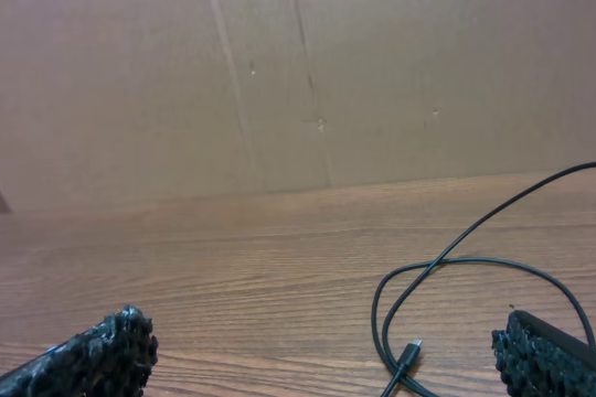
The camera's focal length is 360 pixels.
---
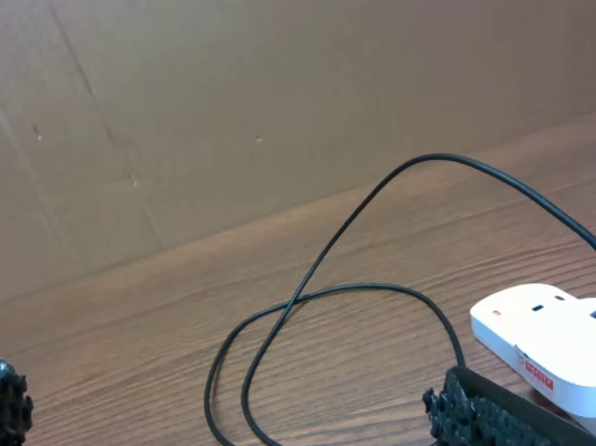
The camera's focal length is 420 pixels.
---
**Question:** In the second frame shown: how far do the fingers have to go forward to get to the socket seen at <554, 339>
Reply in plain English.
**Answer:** 11.4 centimeters or so.

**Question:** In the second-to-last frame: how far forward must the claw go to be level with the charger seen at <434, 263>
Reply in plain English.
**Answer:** 26.6 centimeters more.

